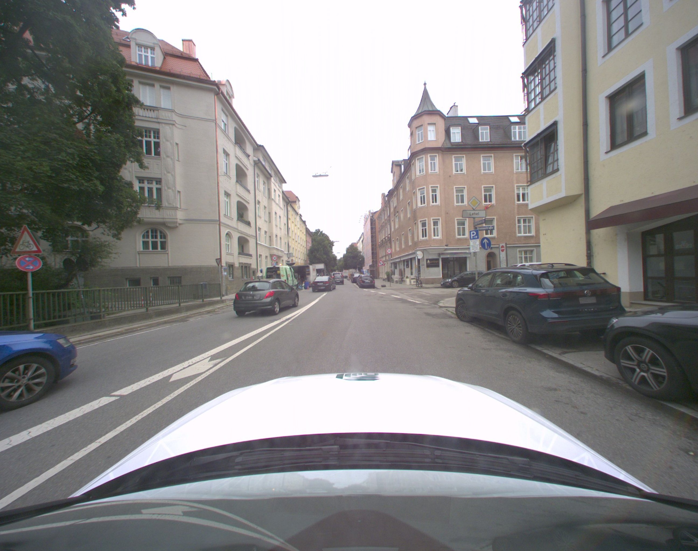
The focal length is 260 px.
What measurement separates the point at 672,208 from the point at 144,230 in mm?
29106

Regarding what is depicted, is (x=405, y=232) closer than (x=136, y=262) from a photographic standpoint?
No

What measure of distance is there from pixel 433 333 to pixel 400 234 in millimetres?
32601

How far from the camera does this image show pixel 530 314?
205 inches

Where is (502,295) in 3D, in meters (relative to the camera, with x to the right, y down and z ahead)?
(3.49, 0.49, 6.13)

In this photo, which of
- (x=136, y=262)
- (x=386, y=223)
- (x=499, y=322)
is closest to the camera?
(x=499, y=322)

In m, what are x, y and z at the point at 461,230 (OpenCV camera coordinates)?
(11.34, -4.52, 27.43)

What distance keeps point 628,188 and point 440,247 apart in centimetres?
1876

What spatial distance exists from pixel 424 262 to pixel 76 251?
25.5 metres

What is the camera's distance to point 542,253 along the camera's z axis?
11.7 meters

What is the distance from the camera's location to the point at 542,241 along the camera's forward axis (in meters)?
11.8

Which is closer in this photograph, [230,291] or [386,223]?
[230,291]

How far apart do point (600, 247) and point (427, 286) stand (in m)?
15.8

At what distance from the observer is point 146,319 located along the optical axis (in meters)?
10.00

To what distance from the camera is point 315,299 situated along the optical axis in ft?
56.2

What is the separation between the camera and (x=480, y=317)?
7230 millimetres

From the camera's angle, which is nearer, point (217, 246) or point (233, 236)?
point (217, 246)

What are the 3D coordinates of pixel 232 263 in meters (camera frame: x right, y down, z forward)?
(-11.91, -1.04, 25.69)

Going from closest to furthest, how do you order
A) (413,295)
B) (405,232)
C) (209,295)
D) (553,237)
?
(553,237)
(209,295)
(413,295)
(405,232)

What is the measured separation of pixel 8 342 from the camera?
3245 mm

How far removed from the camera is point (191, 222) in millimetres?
22226

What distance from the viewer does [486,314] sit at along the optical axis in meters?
6.86

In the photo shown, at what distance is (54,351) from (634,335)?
7.71 m
